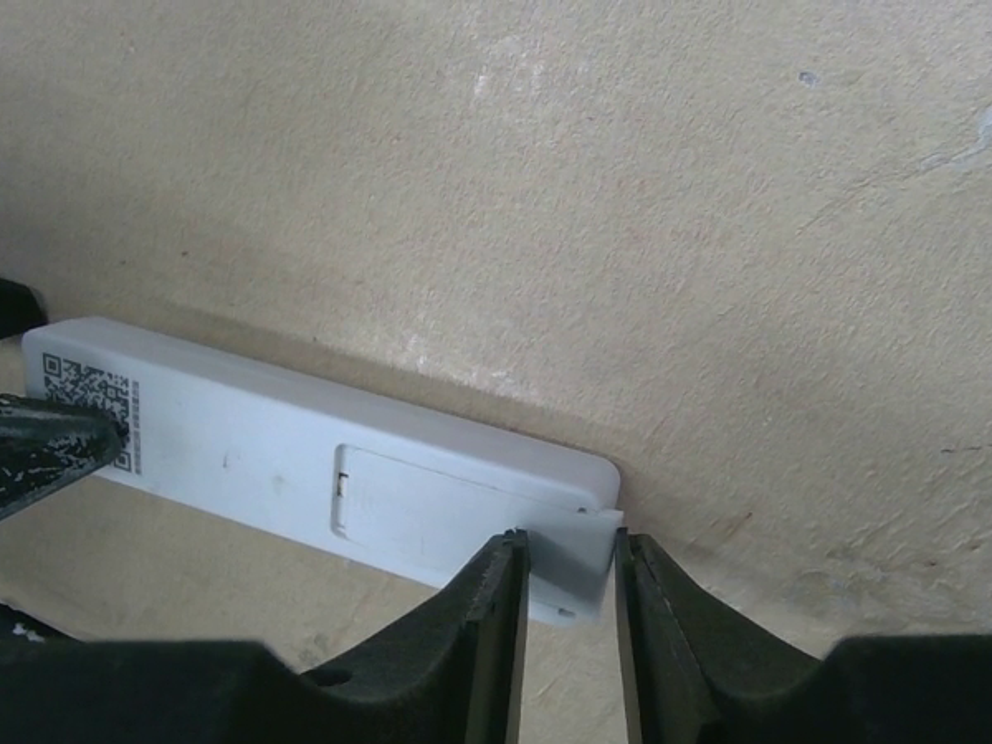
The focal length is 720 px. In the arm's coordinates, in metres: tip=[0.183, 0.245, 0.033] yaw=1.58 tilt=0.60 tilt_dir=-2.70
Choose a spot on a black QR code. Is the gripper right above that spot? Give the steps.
Black QR code: at (80, 384)
Going straight down, the gripper lands at: (574, 531)
Gap right in the image ≈ -0.124 m
Gap up in the image ≈ 0.024 m
Image right, in the arm's axes = (cos(yaw), sin(yaw)) = (cos(1.58), sin(1.58)) = (-0.009, 1.000)
Image up, in the arm's axes = (-sin(yaw), cos(yaw)) = (-1.000, -0.009)
Move = gap right * image right + gap up * image up = -0.124 * (-0.009, 1.000) + 0.024 * (-1.000, -0.009) = (-0.023, -0.124) m
Goal = tip + move = (0.183, 0.245) + (-0.023, -0.124) = (0.160, 0.121) m
Length of the move = sqrt((-0.023)^2 + (-0.124)^2) = 0.126 m
Lined up (within 0.02 m)? 0.126 >= 0.02, so no
